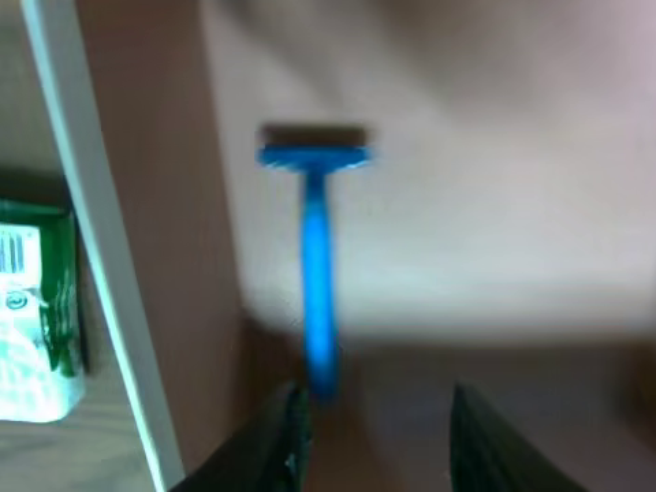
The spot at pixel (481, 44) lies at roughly 15 centimeters from the camera.
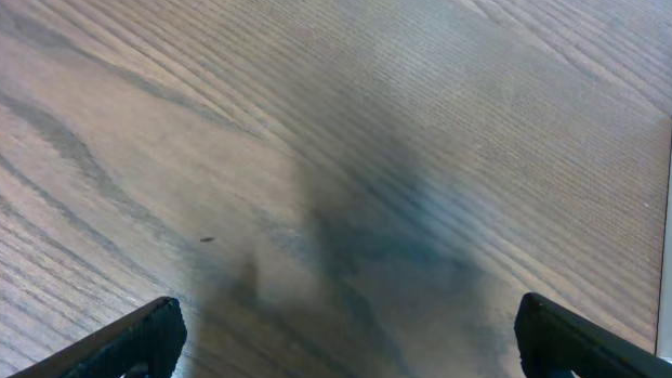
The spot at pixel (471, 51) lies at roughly 25 centimeters from the camera.
